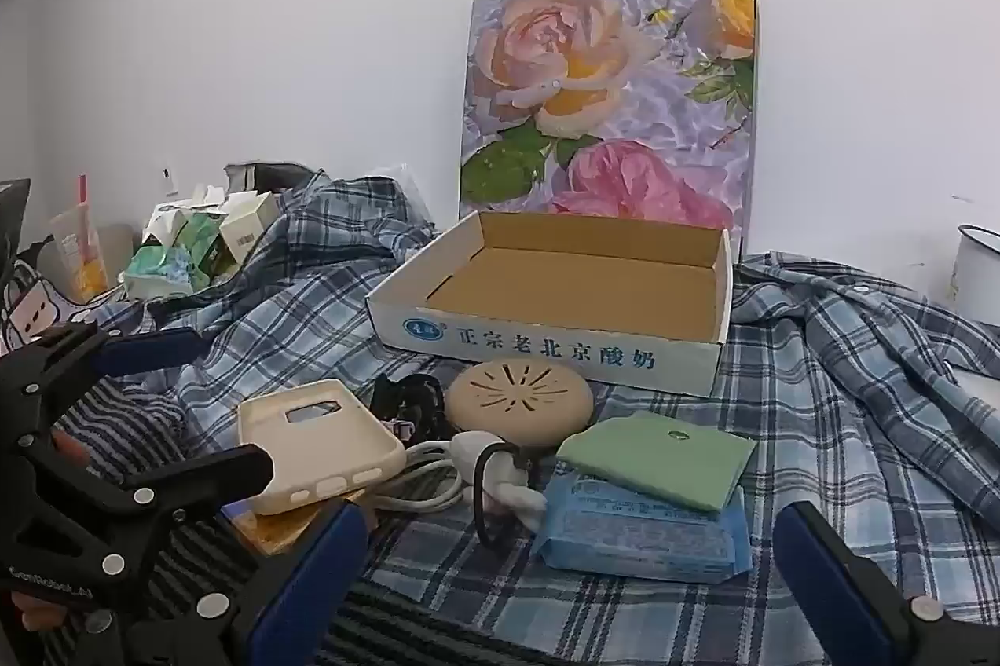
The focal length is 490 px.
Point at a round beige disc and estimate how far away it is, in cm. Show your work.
Pixel: (530, 404)
Edges: (448, 388), (590, 415)
Size in the image = √((590 − 448)² + (415 − 388)²) = 145 px
Physical size ≈ 8.0 cm
Depth = focal length × physical size / size in the image = 490 × 8.0 / 145 = 27.0 cm
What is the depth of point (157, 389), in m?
0.290
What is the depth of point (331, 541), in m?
0.086
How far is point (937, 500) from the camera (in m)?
0.187
